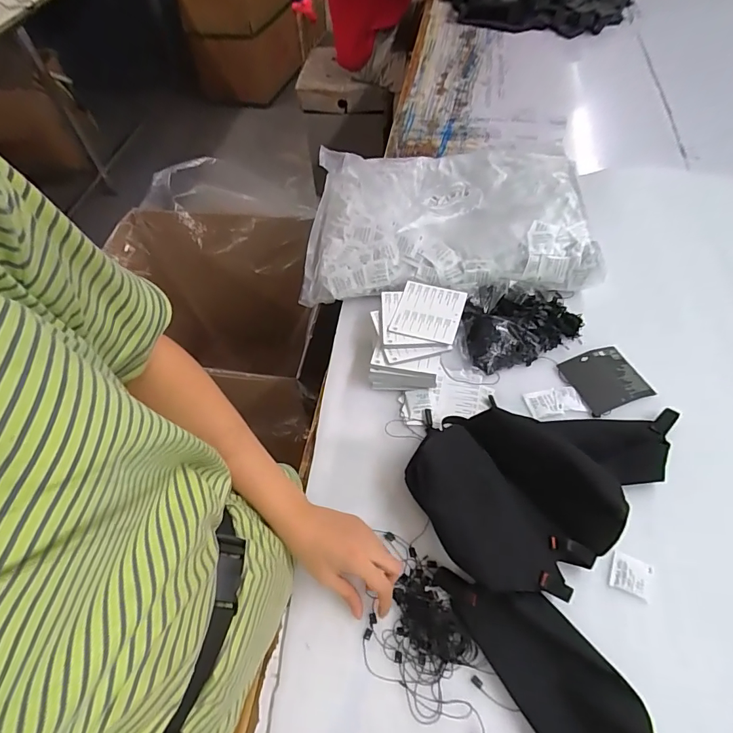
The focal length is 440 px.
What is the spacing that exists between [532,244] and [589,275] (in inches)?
4.08

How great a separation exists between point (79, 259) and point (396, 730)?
0.48 meters

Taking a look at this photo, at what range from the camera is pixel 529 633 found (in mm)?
432

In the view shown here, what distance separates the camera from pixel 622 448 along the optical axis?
544 mm

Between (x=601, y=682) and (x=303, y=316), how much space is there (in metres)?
1.21

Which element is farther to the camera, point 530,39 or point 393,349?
point 530,39

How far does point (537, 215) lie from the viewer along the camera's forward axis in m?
0.74

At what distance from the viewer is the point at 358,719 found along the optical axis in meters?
0.41

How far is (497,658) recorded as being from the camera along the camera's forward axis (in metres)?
0.43

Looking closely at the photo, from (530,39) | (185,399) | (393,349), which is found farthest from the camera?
(530,39)

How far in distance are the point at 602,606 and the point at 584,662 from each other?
7.8 cm

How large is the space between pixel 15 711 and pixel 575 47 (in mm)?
1966

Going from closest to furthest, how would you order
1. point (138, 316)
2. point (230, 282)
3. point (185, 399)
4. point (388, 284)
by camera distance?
1. point (138, 316)
2. point (185, 399)
3. point (388, 284)
4. point (230, 282)

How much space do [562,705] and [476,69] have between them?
155.0 cm

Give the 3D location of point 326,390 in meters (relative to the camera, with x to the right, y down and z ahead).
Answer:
(-0.059, 0.036, 0.632)

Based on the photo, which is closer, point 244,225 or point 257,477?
point 257,477

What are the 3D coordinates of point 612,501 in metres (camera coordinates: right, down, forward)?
(0.250, 0.138, 0.455)

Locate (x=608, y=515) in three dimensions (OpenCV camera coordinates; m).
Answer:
(0.247, 0.153, 0.457)

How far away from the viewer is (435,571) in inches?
19.05

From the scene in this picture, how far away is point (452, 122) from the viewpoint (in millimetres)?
1111

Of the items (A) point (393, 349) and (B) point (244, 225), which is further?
(B) point (244, 225)

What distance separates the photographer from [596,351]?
659 mm

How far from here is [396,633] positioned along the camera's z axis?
0.45 meters
